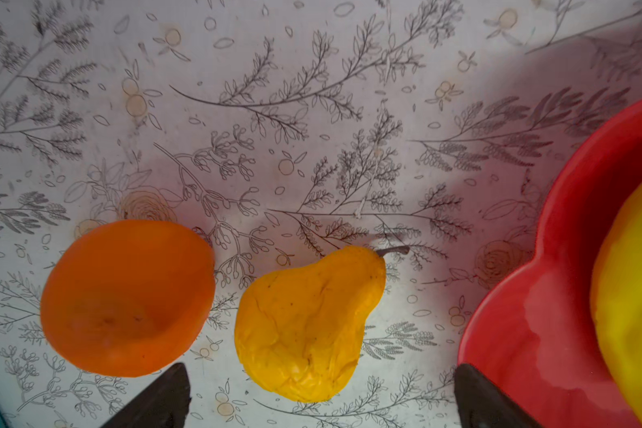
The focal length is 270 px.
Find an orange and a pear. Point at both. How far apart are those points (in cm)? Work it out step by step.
Orange: at (126, 296), depth ≈ 12.1 cm
Pear: at (307, 326), depth ≈ 12.4 cm
Gap across the image ≈ 8.1 cm
Depth gap = 12.4 - 12.1 = 0.3 cm
Distance = √(gap across the image² + depth gap²) = √(8.1² + 0.3²) = 8.1 cm
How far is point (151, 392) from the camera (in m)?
0.08
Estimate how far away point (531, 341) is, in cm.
16.1
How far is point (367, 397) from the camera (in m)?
0.19
